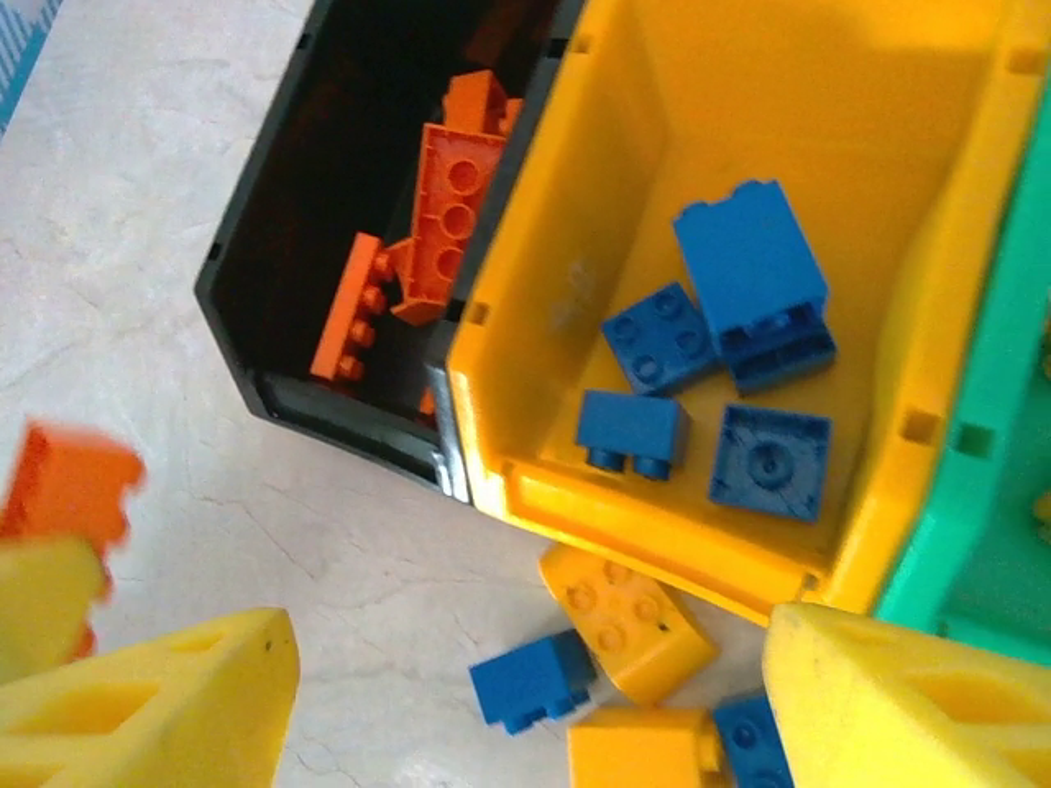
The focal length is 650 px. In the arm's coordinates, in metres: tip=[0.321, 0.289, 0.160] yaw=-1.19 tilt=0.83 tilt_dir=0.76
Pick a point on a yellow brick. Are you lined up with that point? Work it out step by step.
Yellow brick: at (647, 641)
Going straight down, the gripper lands at: (675, 614)
Offset right in the image: about -0.009 m
Offset up in the image: about -0.008 m
Image right, in the arm's axes = (cos(yaw), sin(yaw)) = (cos(-1.19), sin(-1.19)) = (0.372, -0.928)
Image up, in the arm's axes = (-sin(yaw), cos(yaw)) = (0.928, 0.372)
Move = offset right * image right + offset up * image up = -0.009 * (0.372, -0.928) + (-0.008) * (0.928, 0.372) = (-0.011, 0.005) m
Goal = tip + move = (0.321, 0.289) + (-0.011, 0.005) = (0.310, 0.294) m
Length of the move = sqrt((-0.011)^2 + 0.005^2) = 0.012 m
Lined up (within 0.02 m)? 0.012 < 0.02, so yes
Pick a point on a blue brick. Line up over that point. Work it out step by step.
Blue brick: at (772, 460)
Going straight down, the gripper lands at: (675, 614)
Offset right in the image: about 0.035 m
Offset up in the image: about 0.044 m
Image right, in the arm's axes = (cos(yaw), sin(yaw)) = (cos(-1.19), sin(-1.19)) = (0.372, -0.928)
Image up, in the arm's axes = (-sin(yaw), cos(yaw)) = (0.928, 0.372)
Move = offset right * image right + offset up * image up = 0.035 * (0.372, -0.928) + 0.044 * (0.928, 0.372) = (0.054, -0.016) m
Goal = tip + move = (0.321, 0.289) + (0.054, -0.016) = (0.375, 0.273) m
Length of the move = sqrt(0.054^2 + (-0.016)^2) = 0.056 m
Lined up before the move (within 0.02 m)? 0.056 >= 0.02, so no
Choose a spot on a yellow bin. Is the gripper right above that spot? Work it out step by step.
Yellow bin: at (889, 110)
Going straight down, the gripper lands at: (675, 614)
Offset right in the image: about 0.082 m
Offset up in the image: about 0.149 m
Image right, in the arm's axes = (cos(yaw), sin(yaw)) = (cos(-1.19), sin(-1.19)) = (0.372, -0.928)
Image up, in the arm's axes = (-sin(yaw), cos(yaw)) = (0.928, 0.372)
Move = offset right * image right + offset up * image up = 0.082 * (0.372, -0.928) + 0.149 * (0.928, 0.372) = (0.169, -0.021) m
Goal = tip + move = (0.321, 0.289) + (0.169, -0.021) = (0.490, 0.268) m
Length of the move = sqrt(0.169^2 + (-0.021)^2) = 0.170 m
Lined up (within 0.02 m)? 0.170 >= 0.02, so no
